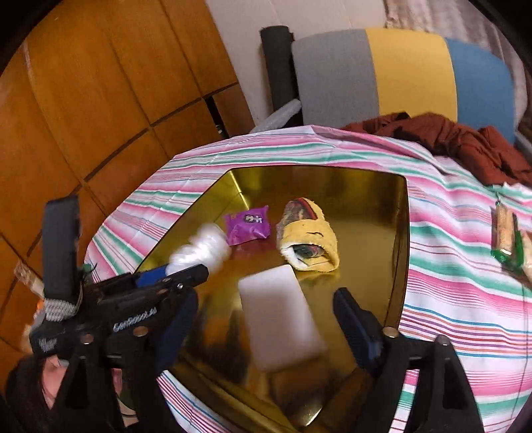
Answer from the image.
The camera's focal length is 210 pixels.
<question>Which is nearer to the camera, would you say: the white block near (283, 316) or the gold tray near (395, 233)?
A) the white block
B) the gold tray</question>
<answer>A</answer>
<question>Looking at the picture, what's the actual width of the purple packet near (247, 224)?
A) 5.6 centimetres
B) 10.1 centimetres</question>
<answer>A</answer>
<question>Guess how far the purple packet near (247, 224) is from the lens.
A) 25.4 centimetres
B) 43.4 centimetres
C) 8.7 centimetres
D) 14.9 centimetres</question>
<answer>A</answer>
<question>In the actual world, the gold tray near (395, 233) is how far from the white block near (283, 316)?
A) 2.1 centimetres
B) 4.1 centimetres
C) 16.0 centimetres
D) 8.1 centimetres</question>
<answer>C</answer>
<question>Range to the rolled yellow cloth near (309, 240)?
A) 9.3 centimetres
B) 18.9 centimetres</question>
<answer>B</answer>
